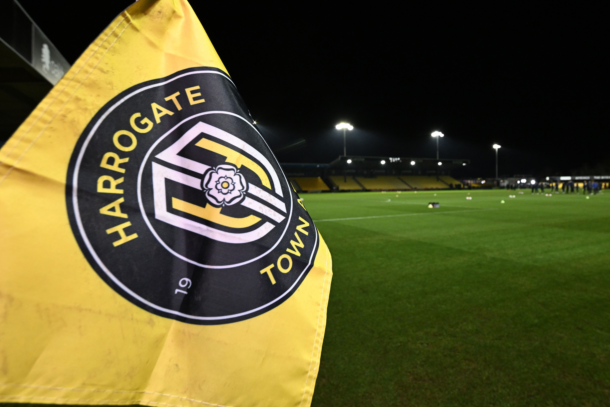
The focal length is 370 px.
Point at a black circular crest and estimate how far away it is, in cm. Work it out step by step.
Location: (188, 202)
Edges: (110, 101), (268, 309)
Size in pixels = √((268 - 110)² + (309 - 101)²) = 261 px
Physical size ≈ 25.1 cm
Distance = focal length · physical size / size in pixels = 370 · 25.1 / 261 = 35.6 cm
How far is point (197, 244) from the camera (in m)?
0.359
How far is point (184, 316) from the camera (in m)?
0.350
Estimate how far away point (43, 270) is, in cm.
32.8
